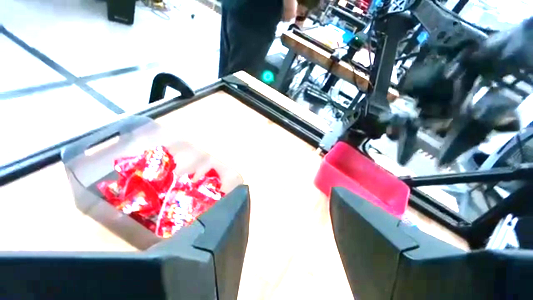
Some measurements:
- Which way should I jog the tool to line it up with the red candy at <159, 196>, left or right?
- Left.
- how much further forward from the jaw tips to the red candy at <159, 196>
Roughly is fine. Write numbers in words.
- Twenty centimetres.
